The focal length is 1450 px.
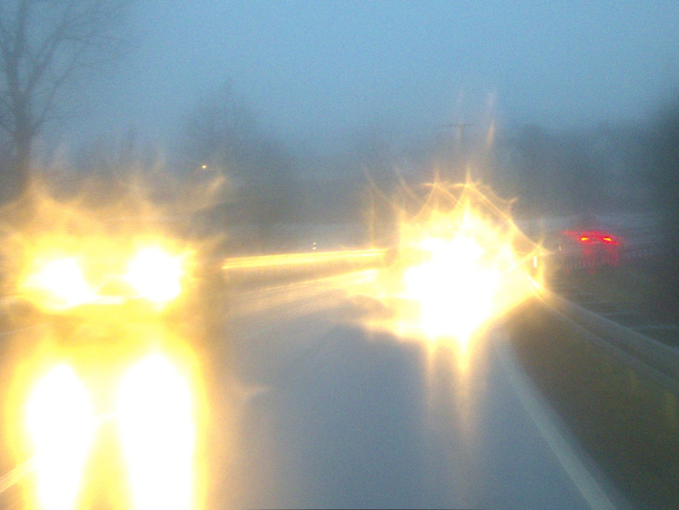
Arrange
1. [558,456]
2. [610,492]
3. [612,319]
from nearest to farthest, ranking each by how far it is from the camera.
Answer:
1. [610,492]
2. [558,456]
3. [612,319]

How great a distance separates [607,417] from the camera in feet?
40.0

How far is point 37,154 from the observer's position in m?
65.9

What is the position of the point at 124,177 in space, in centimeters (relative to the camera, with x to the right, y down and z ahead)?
(-737, -266, 5010)

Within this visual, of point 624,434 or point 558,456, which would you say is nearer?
point 558,456

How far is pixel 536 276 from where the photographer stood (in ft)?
82.1

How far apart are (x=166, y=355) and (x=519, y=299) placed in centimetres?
773

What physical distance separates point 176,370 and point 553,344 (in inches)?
201

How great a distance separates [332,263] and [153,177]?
679 cm

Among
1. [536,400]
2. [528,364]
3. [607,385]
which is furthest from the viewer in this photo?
[528,364]

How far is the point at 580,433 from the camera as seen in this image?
443 inches

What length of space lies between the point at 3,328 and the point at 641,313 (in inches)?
456

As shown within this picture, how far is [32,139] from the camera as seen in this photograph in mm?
65646

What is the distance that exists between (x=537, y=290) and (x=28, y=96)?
147 feet

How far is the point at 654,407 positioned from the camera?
13.1 metres

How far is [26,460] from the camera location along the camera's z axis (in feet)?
28.8

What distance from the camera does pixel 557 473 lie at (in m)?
9.61

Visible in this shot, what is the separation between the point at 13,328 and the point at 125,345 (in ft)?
11.1

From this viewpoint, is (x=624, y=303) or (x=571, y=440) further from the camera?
(x=624, y=303)

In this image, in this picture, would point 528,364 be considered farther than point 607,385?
Yes

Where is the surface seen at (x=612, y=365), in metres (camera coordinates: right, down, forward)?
(2.92, 1.17, 15.52)

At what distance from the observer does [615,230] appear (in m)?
78.9

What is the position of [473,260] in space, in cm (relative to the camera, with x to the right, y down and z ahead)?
(592, 24, 6401)
